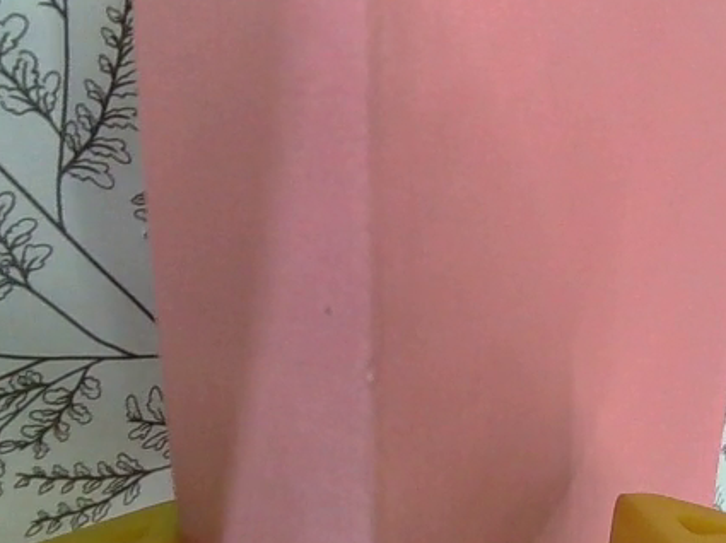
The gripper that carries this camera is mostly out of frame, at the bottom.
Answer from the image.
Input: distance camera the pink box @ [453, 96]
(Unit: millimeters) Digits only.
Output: 64
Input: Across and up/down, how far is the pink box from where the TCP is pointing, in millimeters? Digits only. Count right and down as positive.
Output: (+3, -60)
